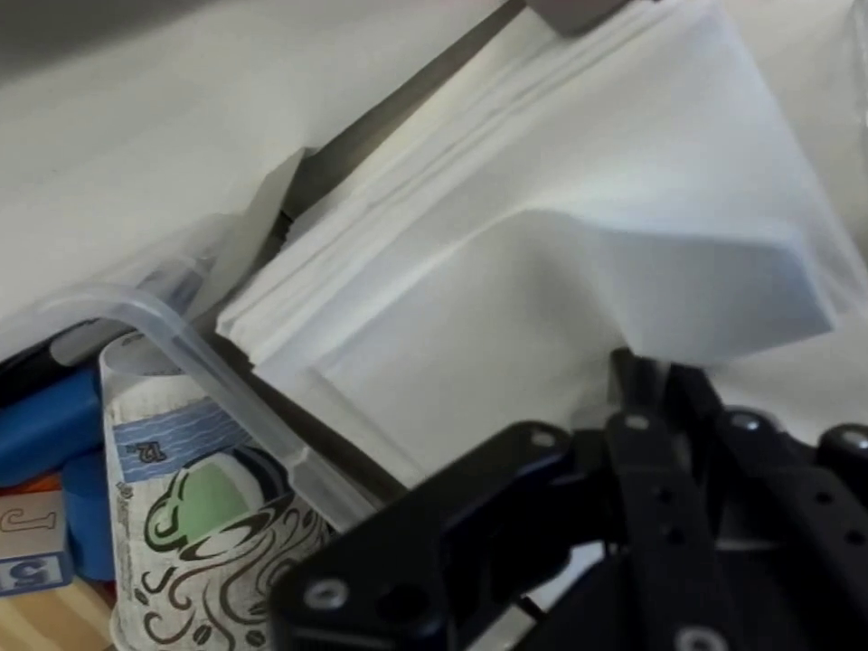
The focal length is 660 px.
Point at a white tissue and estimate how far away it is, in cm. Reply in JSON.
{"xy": [715, 279], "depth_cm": 15.3}
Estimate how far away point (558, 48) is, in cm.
14.1
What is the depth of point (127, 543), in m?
0.234
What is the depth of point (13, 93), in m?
0.222
